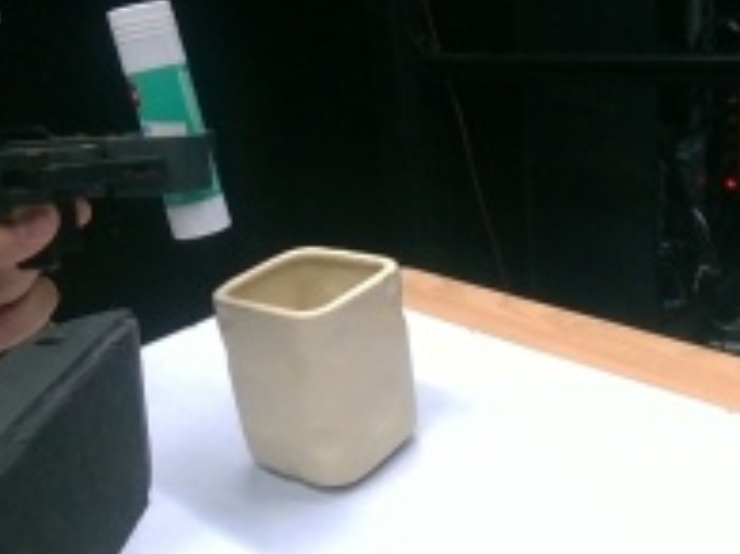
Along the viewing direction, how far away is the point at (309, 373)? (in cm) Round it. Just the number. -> 41
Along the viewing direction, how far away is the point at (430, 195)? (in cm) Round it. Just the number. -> 163
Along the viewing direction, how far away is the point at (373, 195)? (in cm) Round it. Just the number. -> 166
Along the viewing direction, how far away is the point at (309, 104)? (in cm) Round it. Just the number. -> 153
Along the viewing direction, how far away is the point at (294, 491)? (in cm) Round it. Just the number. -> 44
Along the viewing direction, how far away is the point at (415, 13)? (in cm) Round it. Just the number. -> 153
